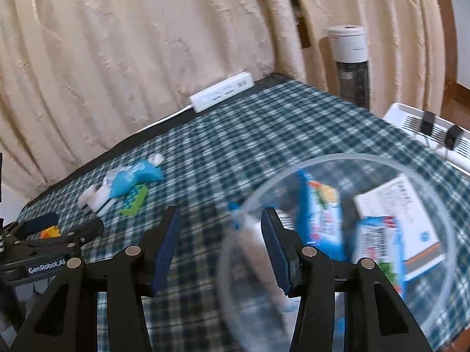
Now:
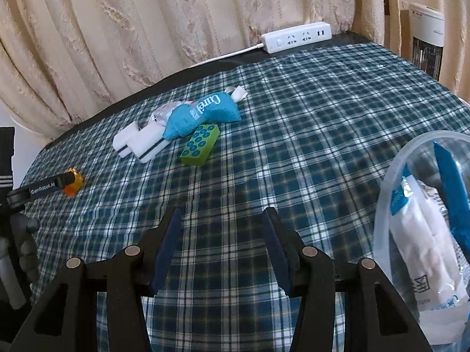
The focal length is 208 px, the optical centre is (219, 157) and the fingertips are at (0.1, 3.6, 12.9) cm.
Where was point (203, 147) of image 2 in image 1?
[134, 202]
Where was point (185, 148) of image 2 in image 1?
[124, 204]
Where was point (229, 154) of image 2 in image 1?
[152, 205]
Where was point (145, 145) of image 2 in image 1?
[100, 203]
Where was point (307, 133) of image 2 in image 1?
[206, 182]
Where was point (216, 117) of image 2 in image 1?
[143, 179]
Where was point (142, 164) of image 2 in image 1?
[98, 217]
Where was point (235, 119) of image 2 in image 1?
[158, 178]
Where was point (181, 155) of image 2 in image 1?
[121, 209]
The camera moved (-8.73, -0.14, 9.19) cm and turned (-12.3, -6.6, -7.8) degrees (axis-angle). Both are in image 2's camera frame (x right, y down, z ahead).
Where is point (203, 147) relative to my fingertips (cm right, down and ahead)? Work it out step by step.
In image 1: (134, 202)
Lens distortion: too large to triangulate
Depth ≈ 24.6 cm
Right of the camera = (x - centre x) × depth / focal length = (203 - 219) × 24.6 / 208 = -1.9 cm
Down from the camera = (y - centre y) × depth / focal length = (147 - 157) × 24.6 / 208 = -1.2 cm
From the fingertips = (right, down, depth) - fingertips = (-1.9, -1.2, 24.6) - (0.1, 3.6, 12.9) = (-2.0, -4.8, 11.7) cm
Between the fingers? no
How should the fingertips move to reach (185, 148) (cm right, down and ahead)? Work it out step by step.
In image 1: (124, 204)
Lens distortion: too large to triangulate
Depth ≈ 25.6 cm
Right of the camera = (x - centre x) × depth / focal length = (185 - 219) × 25.6 / 208 = -4.2 cm
Down from the camera = (y - centre y) × depth / focal length = (148 - 157) × 25.6 / 208 = -1.1 cm
From the fingertips = (right, down, depth) - fingertips = (-4.2, -1.1, 25.6) - (0.1, 3.6, 12.9) = (-4.3, -4.7, 12.7) cm
Between the fingers? no
